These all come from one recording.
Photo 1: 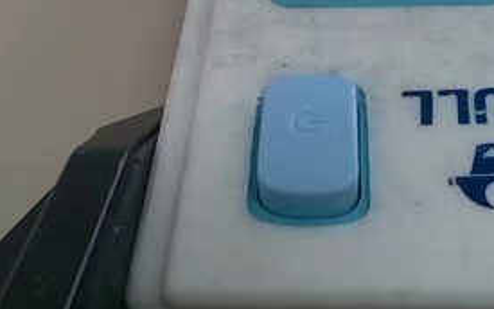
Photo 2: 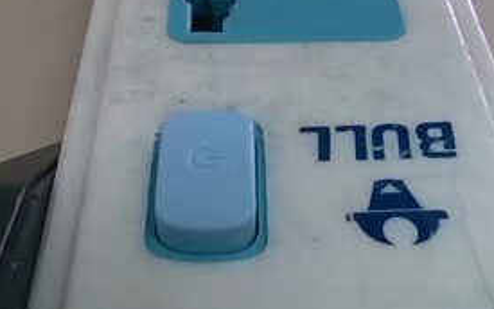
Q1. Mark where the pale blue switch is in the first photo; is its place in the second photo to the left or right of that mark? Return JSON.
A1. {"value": "left"}

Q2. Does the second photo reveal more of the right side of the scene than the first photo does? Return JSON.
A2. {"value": "yes"}

